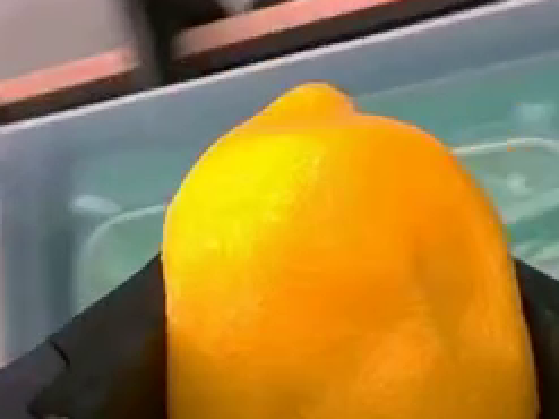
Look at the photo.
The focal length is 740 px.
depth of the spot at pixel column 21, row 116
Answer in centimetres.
28.8 centimeters
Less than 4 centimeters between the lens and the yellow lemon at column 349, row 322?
nope
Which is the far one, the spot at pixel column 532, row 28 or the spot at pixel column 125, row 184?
the spot at pixel column 125, row 184
